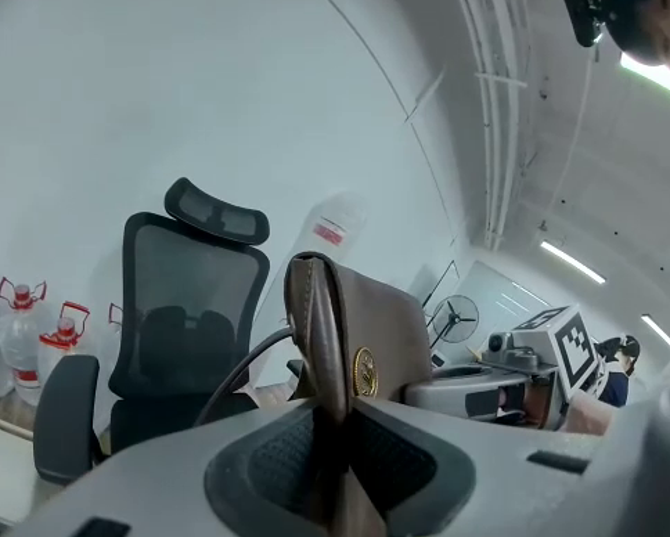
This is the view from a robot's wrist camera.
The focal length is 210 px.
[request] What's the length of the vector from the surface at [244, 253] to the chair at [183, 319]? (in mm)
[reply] 328
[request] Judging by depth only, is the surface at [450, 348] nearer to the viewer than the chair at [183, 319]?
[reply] nope
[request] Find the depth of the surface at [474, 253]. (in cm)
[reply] 418.0
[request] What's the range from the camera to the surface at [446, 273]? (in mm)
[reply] 2847
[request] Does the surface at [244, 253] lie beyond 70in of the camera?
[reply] nope
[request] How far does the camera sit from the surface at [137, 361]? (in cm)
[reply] 42.9
